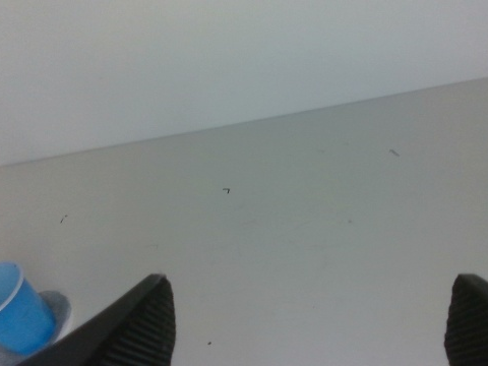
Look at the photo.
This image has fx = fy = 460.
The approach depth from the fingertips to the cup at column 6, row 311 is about 24.1 cm.
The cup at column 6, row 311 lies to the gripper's left.
